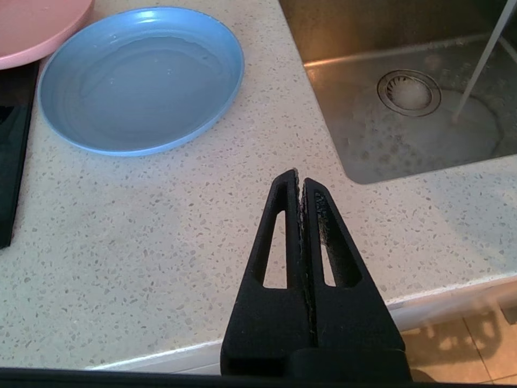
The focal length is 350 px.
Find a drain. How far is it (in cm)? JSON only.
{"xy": [409, 90], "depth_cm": 61.6}
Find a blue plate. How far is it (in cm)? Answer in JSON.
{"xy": [140, 81], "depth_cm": 37.7}
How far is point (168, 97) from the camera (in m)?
0.366
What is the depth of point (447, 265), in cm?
26.8
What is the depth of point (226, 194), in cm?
30.9
